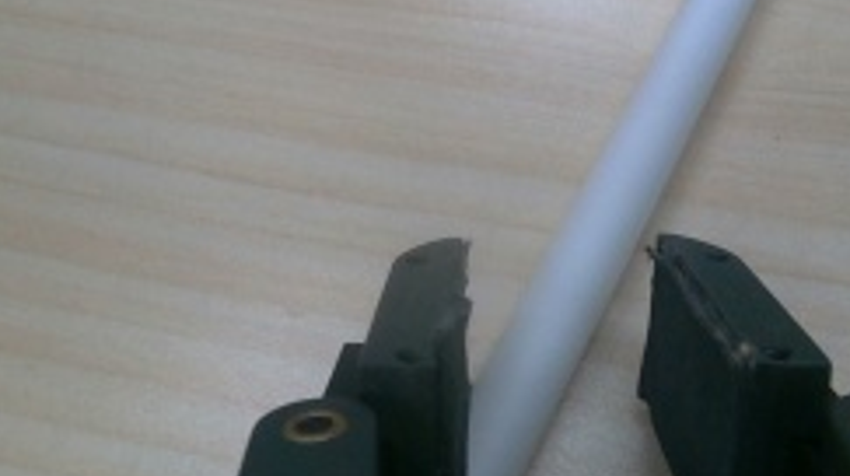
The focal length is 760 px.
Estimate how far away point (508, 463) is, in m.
0.11
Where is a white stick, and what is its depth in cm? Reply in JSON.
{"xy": [624, 176], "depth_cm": 12.7}
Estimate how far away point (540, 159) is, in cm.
13.8
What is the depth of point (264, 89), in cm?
15.0
